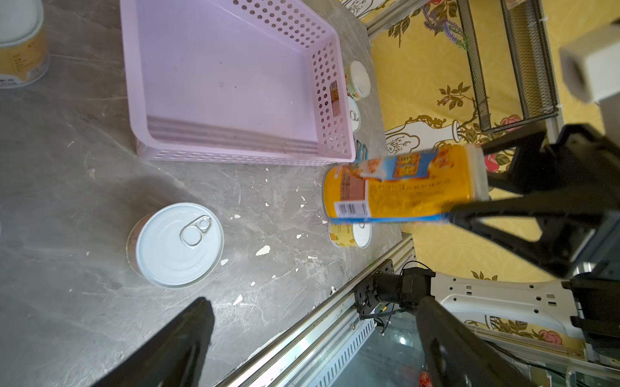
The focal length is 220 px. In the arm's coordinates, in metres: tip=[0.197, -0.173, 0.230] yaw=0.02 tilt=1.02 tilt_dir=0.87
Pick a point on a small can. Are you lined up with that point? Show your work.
Small can: at (175, 241)
Where the gripper would land if lowered straight down: (183, 272)
Error right in the image ≈ -0.009 m
Error up in the image ≈ 0.028 m
Image right, in the arm's axes = (cos(yaw), sin(yaw)) = (cos(0.02), sin(0.02)) = (1.000, 0.020)
Image up, in the arm's axes = (-sin(yaw), cos(yaw)) = (-0.020, 1.000)
Move = error right × image right + error up × image up = -0.009 × (1.000, 0.020) + 0.028 × (-0.020, 1.000) = (-0.010, 0.028) m
Target = tip + move = (0.197, -0.173) + (-0.010, 0.028) = (0.187, -0.145) m
Length of the move = √((-0.010)² + 0.028²) = 0.030 m
Lined up (within 0.02 m)? 0.030 ≥ 0.02, so no
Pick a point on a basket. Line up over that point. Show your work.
Basket: at (235, 71)
Where the gripper would land if lowered straight down: (183, 272)
Error right in the image ≈ 0.061 m
Error up in the image ≈ 0.274 m
Image right, in the arm's axes = (cos(yaw), sin(yaw)) = (cos(0.02), sin(0.02)) = (1.000, 0.020)
Image up, in the arm's axes = (-sin(yaw), cos(yaw)) = (-0.020, 1.000)
Move = error right × image right + error up × image up = 0.061 × (1.000, 0.020) + 0.274 × (-0.020, 1.000) = (0.056, 0.275) m
Target = tip + move = (0.197, -0.173) + (0.056, 0.275) = (0.253, 0.102) m
Length of the move = √(0.056² + 0.275²) = 0.281 m
Lined up before moving (within 0.02 m)? 0.281 ≥ 0.02, so no
